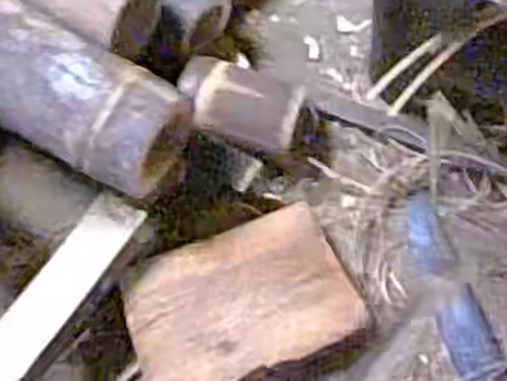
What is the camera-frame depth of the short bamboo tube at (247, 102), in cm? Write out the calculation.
Edges: (178, 80), (313, 135)
Real size across the line of sight ≈ 12.1 cm
Size in pixels = √((313 - 178)² + (135 - 80)²) = 146 px
Focal length ≈ 870 px
Depth = focal length × real size / size in pixels = 870 × 12.1 / 146 = 72.1 cm
